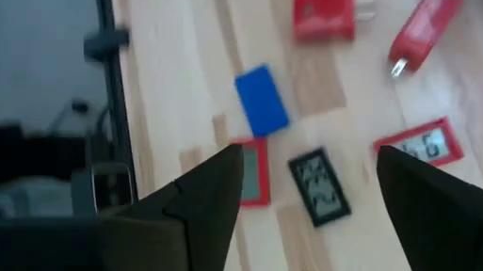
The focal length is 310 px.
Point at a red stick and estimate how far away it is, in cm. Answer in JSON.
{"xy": [424, 23], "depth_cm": 23.1}
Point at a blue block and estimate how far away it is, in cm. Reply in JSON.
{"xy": [262, 101], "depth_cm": 28.3}
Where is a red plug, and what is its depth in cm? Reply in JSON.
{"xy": [325, 11], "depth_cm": 27.2}
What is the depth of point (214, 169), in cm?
8.2
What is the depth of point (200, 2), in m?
0.337
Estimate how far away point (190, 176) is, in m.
0.078
